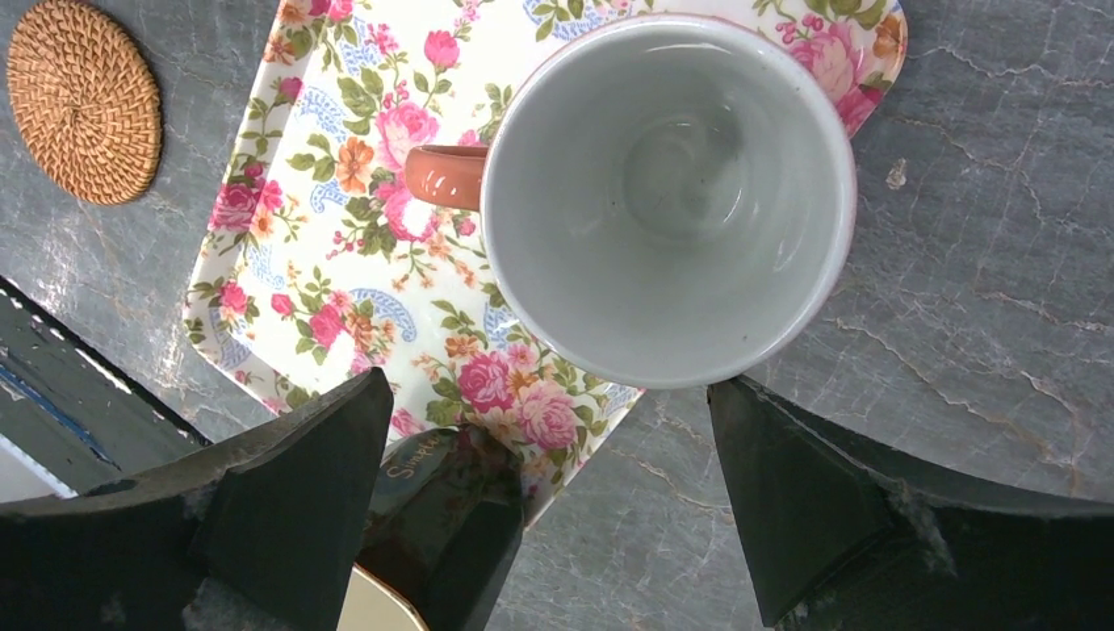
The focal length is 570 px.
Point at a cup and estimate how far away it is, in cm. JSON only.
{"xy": [660, 183], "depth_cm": 20.8}
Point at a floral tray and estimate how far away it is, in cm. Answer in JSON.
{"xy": [342, 285], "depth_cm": 28.0}
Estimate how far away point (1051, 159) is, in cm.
18.8
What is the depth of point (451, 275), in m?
0.260
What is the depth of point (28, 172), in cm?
32.3
